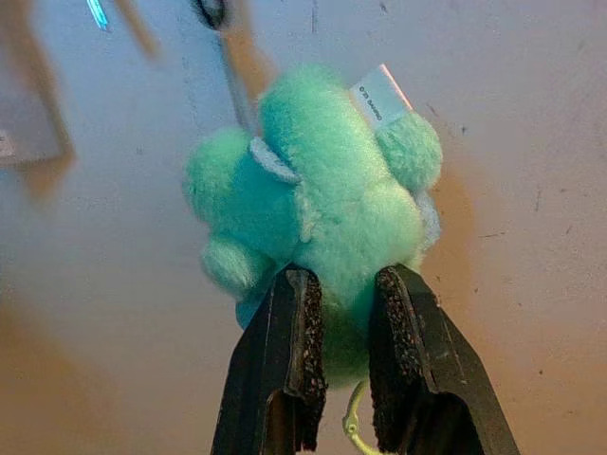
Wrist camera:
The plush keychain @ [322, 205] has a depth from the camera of 9.7 centimetres.
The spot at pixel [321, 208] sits 9.7 centimetres from the camera.
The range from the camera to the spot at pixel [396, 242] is 9.8 centimetres.
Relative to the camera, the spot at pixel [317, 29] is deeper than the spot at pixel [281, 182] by 5.6 centimetres.
